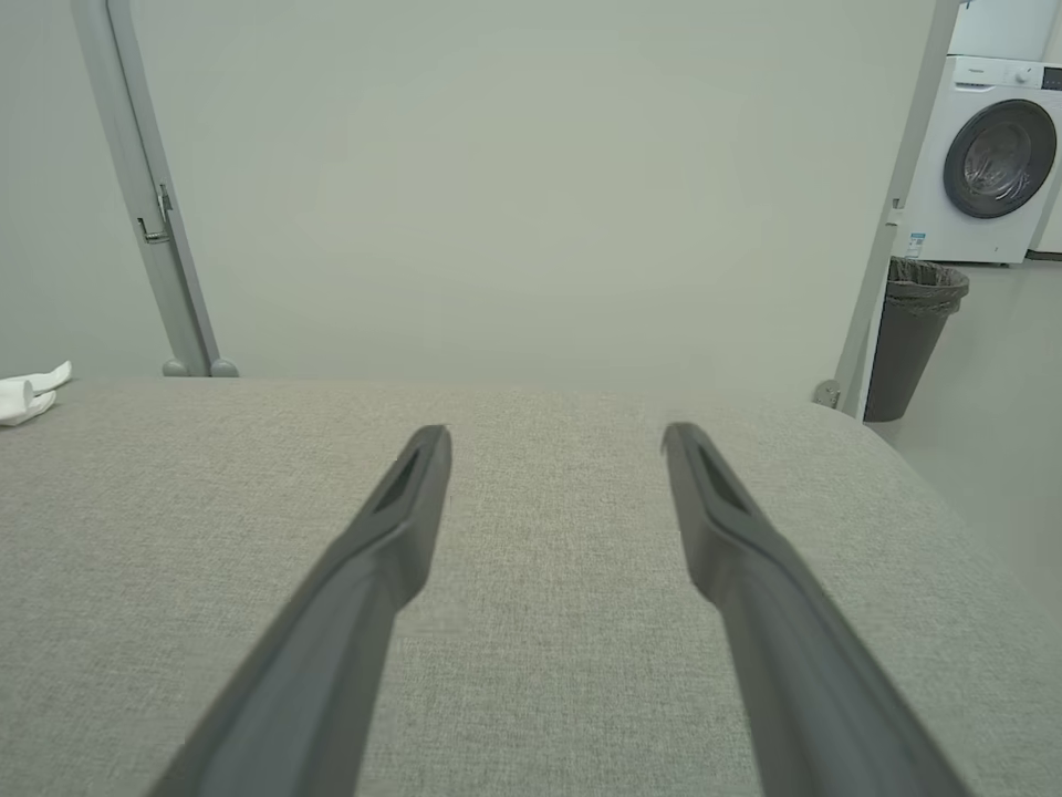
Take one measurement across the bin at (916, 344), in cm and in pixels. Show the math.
Physical size ≈ 32.9 cm
Edges: (906, 408), (931, 263)
Size in pixels = √((931 − 906)² + (408 − 263)²) = 147 px
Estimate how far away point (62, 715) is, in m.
0.207
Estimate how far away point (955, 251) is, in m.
2.626
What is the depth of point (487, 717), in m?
0.214
